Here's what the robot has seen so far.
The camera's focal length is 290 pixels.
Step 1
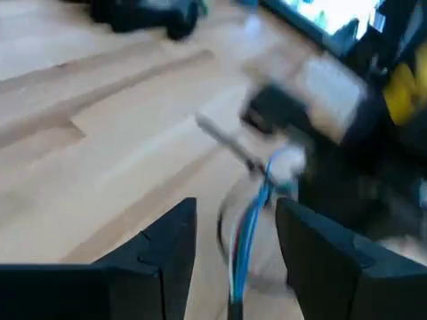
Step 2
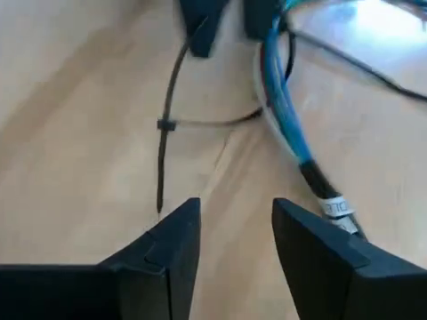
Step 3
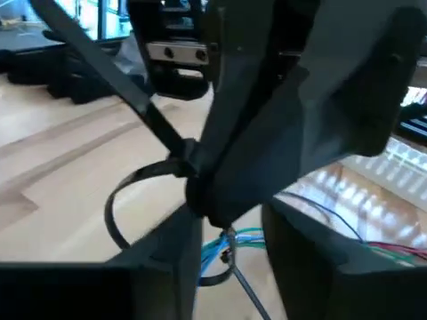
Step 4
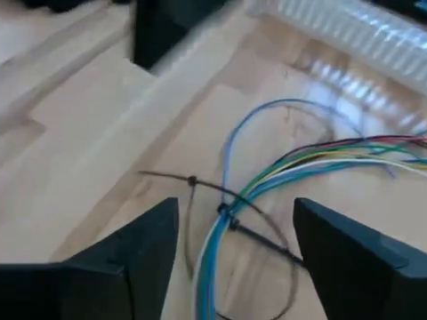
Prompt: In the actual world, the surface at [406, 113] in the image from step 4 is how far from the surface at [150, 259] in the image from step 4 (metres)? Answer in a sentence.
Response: The surface at [150, 259] in the image from step 4 lies at a distance from the surface at [406, 113] in the image from step 4 of about 0.367 metres.

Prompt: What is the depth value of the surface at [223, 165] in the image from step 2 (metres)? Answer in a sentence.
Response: The z-distance from the camera to the surface at [223, 165] in the image from step 2 is 0.160 metres.

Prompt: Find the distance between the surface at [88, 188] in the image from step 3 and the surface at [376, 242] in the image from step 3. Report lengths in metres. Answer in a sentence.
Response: The distance separating the surface at [88, 188] in the image from step 3 and the surface at [376, 242] in the image from step 3 is roughly 0.285 metres.

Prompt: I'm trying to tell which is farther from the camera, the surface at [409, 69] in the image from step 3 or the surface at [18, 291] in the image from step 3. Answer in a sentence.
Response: Of the surface at [409, 69] in the image from step 3 and the surface at [18, 291] in the image from step 3, the one sitting further away is the surface at [409, 69] in the image from step 3.

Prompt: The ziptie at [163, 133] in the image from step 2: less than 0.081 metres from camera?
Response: Nope

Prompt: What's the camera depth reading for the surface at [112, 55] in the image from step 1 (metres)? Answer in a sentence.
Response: The estimated depth of the surface at [112, 55] in the image from step 1 from the camera is 0.328 metres.

